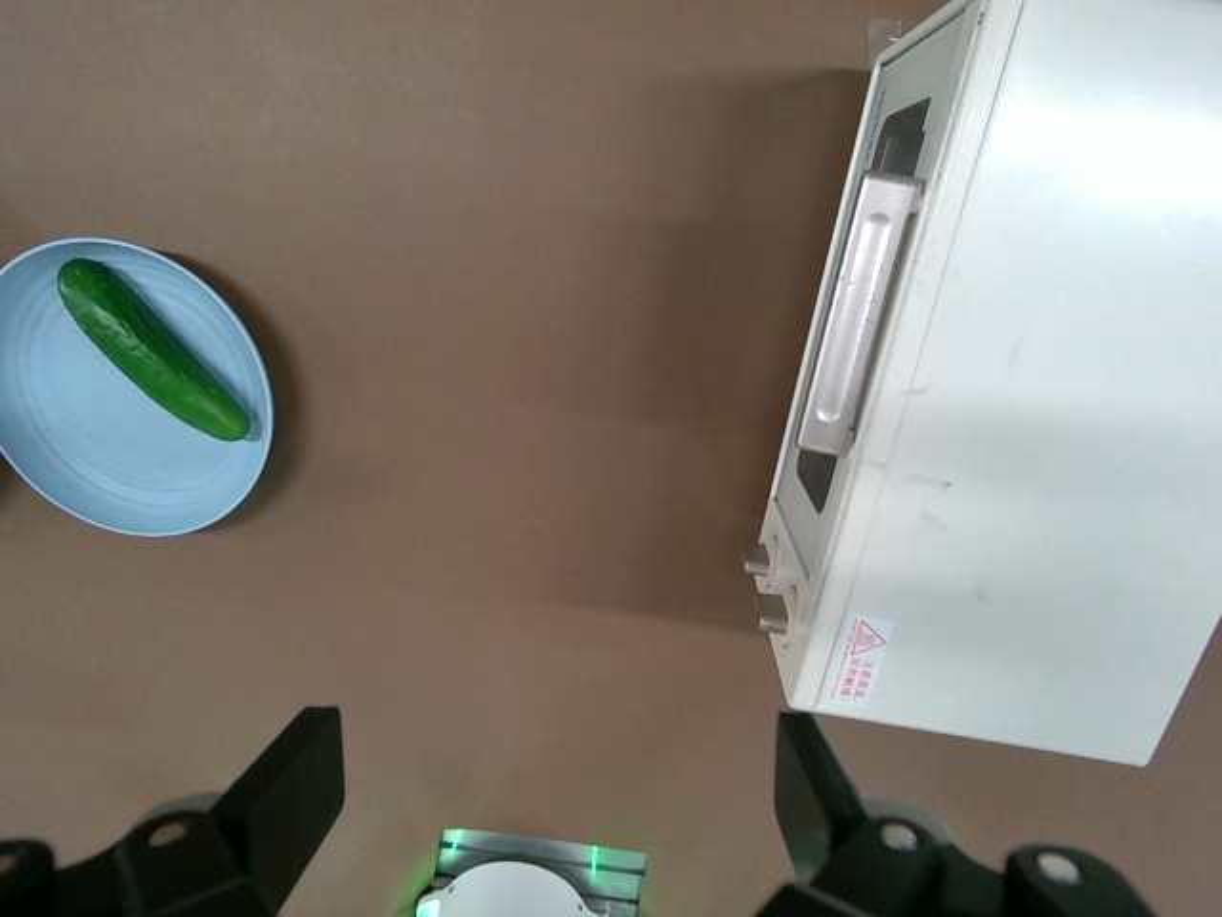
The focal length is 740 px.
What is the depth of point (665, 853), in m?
0.701
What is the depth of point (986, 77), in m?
0.301
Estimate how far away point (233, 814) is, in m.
0.104
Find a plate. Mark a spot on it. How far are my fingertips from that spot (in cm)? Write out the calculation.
Where the fingertips would meet: at (573, 712), depth ≈ 15.5 cm
Plate: at (86, 438), depth ≈ 57.1 cm
Ahead = object depth − fingertip depth = 57.1 − 15.5 = 41.6 cm
Right of the fingertips ≈ -40.8 cm
Down from the fingertips ≈ -7.0 cm
Distance = √(ahead² + right² + down²) = √(41.6² + (-40.8)² + (-7.0)²) = 58.7 cm
